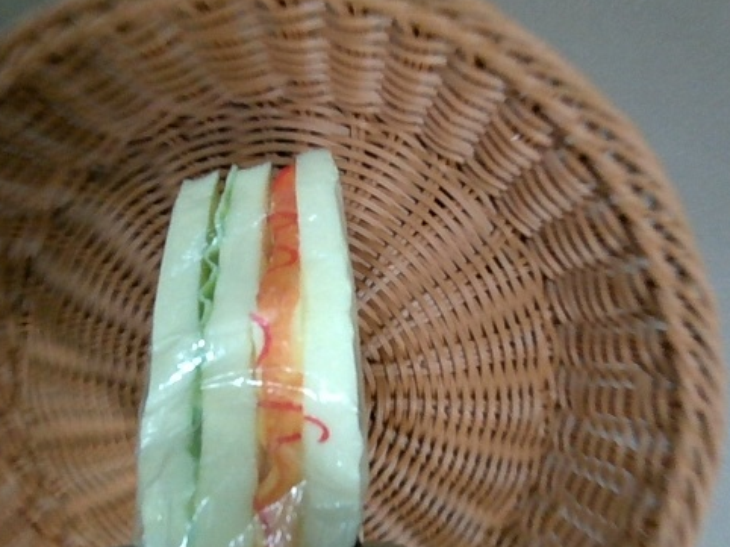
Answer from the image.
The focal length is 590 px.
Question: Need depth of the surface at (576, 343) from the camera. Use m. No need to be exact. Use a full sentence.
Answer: In camera coordinates, the surface at (576, 343) has a depth of 0.23 meters.

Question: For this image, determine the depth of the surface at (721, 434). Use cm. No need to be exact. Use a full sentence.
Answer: The surface at (721, 434) has a depth from the camera of 20 centimeters.

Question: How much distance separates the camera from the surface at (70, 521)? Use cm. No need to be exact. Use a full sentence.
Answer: Seen from the camera, the surface at (70, 521) lies at a depth of 22 centimeters.

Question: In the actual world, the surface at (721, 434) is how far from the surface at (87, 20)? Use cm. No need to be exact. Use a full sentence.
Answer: The actual distance between the surface at (721, 434) and the surface at (87, 20) is close to 24 centimeters.

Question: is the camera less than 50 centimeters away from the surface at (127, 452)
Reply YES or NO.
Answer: YES

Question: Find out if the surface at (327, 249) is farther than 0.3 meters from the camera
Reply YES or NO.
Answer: NO

